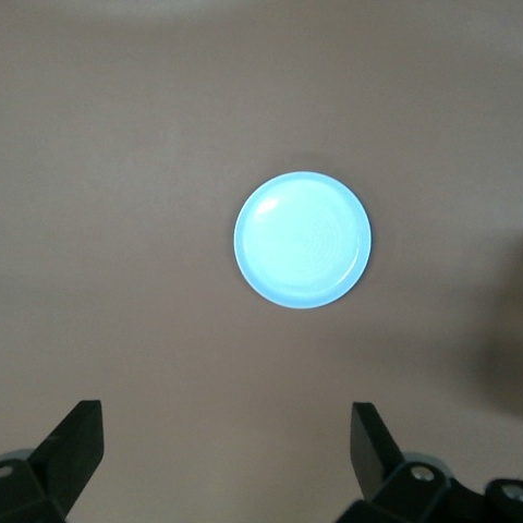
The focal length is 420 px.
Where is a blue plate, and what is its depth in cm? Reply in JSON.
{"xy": [302, 239], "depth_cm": 58.7}
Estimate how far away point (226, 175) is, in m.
0.599
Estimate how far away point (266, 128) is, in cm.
58.5
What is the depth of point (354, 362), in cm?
60.0
